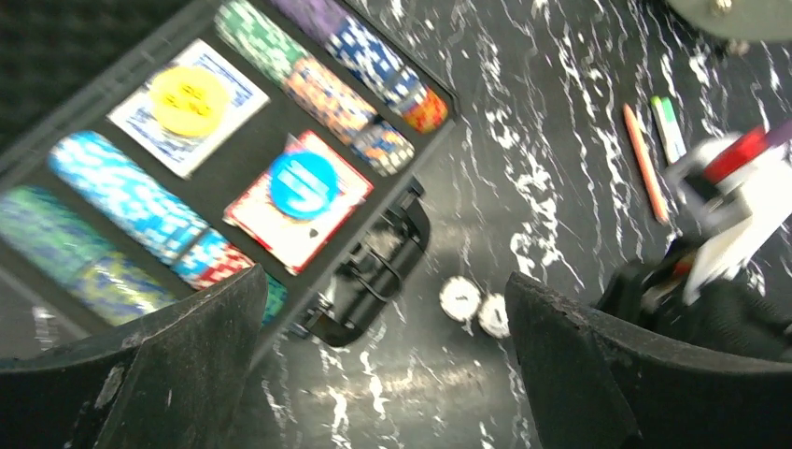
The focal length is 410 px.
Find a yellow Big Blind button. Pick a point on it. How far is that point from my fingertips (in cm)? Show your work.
Where the fingertips would meet: pixel (382, 276), depth ≈ 14.9 cm
Yellow Big Blind button: pixel (190, 98), depth ≈ 28.3 cm
Ahead = object depth - fingertip depth = 28.3 - 14.9 = 13.4 cm
Right of the fingertips ≈ -13.7 cm
Down from the fingertips ≈ -10.9 cm
Straight-line distance = √(ahead² + right² + down²) = √(13.4² + (-13.7)² + (-10.9)²) = 22.0 cm
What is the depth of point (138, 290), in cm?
26.3
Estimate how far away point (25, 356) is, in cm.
29.5
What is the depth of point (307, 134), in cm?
31.4
